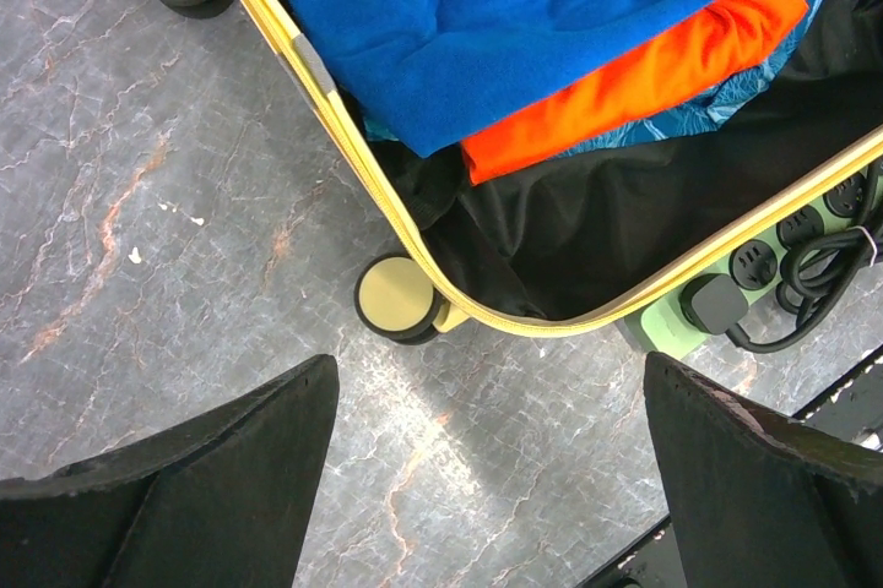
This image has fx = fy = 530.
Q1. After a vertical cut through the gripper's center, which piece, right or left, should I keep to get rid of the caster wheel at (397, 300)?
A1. Right.

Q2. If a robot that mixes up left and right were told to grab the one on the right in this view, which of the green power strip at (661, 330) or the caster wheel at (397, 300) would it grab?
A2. The caster wheel.

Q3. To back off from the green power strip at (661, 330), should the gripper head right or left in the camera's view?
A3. Left.

